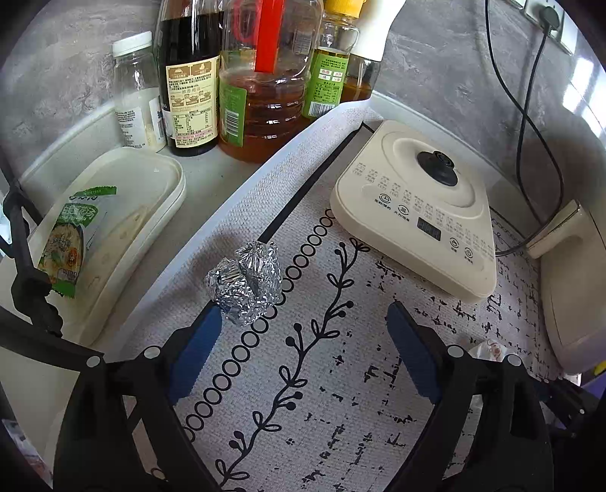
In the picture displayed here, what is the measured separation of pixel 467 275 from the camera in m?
0.149

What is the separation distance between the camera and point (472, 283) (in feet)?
0.477

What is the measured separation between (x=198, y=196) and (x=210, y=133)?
6.9 cm

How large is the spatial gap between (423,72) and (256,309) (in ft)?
1.111

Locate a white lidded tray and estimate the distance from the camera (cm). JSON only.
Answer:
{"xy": [125, 212], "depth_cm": 13.7}

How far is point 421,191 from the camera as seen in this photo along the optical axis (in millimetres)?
194

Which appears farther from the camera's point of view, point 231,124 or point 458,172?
point 458,172

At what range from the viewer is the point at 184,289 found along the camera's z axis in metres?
0.123

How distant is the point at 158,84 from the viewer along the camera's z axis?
14.8 centimetres

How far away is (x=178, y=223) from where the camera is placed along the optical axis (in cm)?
16.3

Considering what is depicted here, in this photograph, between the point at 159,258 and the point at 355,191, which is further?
the point at 355,191

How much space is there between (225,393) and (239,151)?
19.7 centimetres

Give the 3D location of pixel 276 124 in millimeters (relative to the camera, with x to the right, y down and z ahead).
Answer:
(-23, -103, 185)

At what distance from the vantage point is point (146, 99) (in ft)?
0.499

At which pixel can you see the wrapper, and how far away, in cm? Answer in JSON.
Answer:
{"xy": [489, 348], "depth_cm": 14.2}

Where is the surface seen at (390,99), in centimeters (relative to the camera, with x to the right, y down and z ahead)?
(12.6, -20.6, 27.3)

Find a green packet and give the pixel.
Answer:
(70, 242)

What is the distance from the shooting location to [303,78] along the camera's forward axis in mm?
164

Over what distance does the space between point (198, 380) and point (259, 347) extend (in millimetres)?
43

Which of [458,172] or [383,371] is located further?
[458,172]

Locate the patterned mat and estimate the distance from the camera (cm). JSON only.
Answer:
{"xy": [341, 379], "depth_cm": 12.3}
